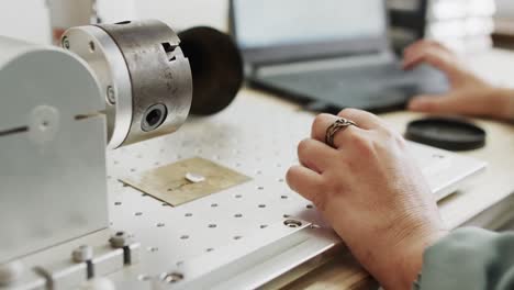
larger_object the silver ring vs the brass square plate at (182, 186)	The brass square plate
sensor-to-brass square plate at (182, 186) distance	58.6 centimetres
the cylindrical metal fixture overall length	7.0 centimetres
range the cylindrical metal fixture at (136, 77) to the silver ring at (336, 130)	13.5 centimetres
